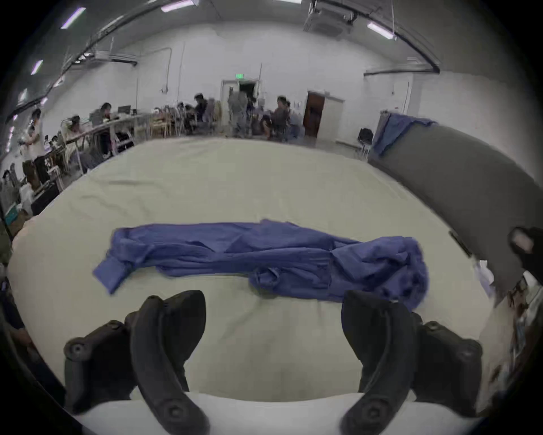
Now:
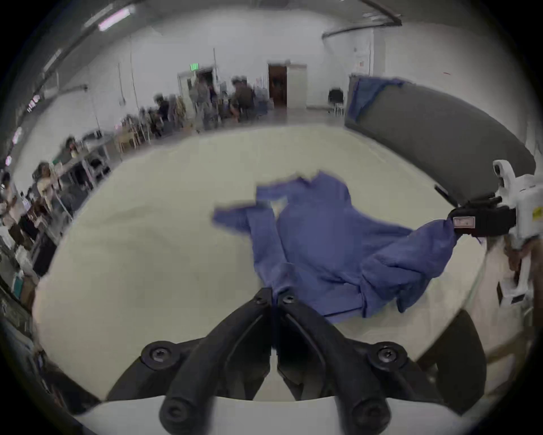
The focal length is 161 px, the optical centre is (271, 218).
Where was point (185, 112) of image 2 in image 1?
[220, 118]
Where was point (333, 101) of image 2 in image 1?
[362, 140]
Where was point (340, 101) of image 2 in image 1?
[369, 141]
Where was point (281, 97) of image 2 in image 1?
[314, 128]
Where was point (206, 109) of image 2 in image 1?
[240, 119]
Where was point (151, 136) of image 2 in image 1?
[182, 131]
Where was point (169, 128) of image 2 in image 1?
[201, 128]
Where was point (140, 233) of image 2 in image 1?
[135, 201]
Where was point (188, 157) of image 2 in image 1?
[208, 152]
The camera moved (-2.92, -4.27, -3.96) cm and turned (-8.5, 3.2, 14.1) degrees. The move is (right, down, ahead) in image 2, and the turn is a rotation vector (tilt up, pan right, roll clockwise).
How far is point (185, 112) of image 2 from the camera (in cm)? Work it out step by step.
Same point in image 1: (220, 118)
Lens distortion: too large to triangulate
Estimated depth ~ 409.8 cm
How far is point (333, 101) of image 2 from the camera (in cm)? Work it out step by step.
Same point in image 1: (362, 140)
Lens distortion: too large to triangulate
Estimated depth ~ 516.6 cm
